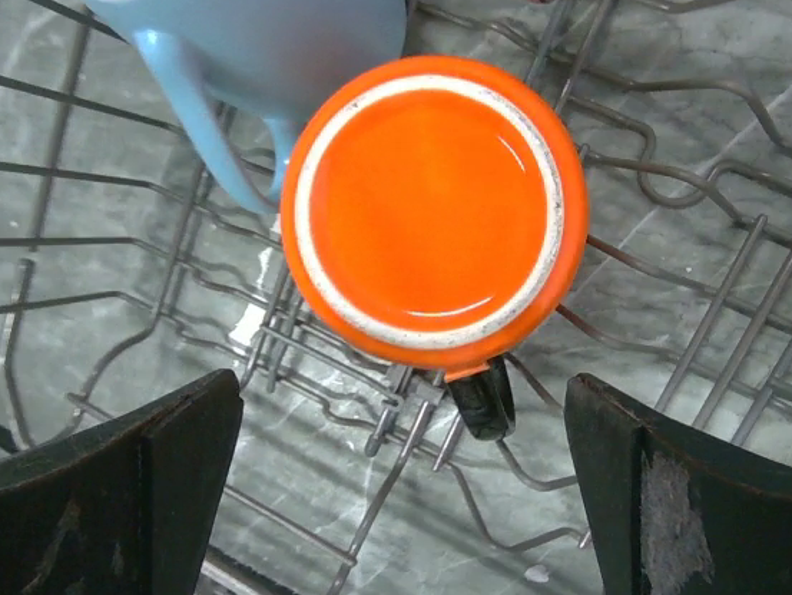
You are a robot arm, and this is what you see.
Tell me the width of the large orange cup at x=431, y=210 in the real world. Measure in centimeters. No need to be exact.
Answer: 8cm.
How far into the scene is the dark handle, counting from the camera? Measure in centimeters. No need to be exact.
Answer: 17cm.
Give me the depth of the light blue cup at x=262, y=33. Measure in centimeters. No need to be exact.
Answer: 16cm.
